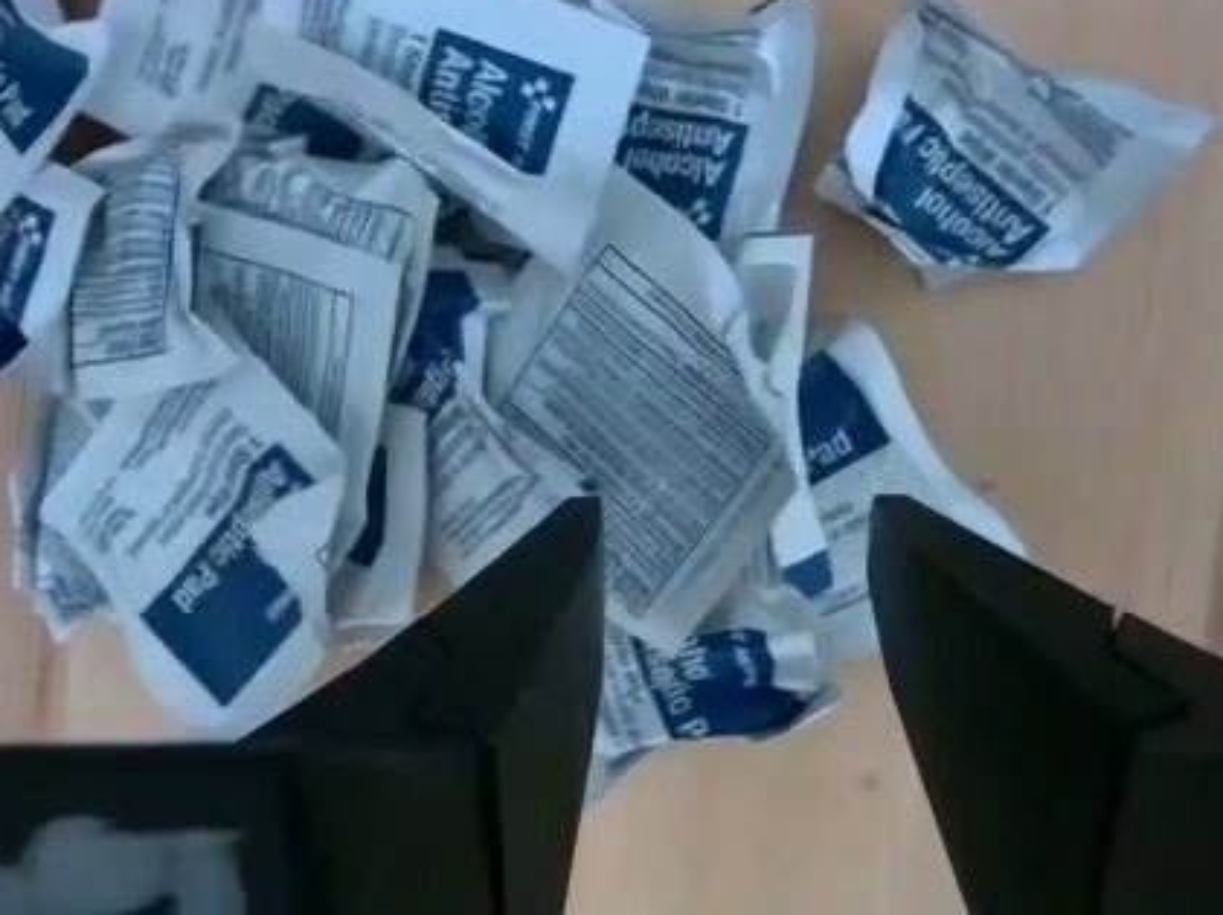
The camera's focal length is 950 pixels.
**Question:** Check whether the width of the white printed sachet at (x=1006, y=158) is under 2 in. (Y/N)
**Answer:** Y

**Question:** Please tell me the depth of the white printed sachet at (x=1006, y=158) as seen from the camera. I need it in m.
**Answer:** 0.135 m

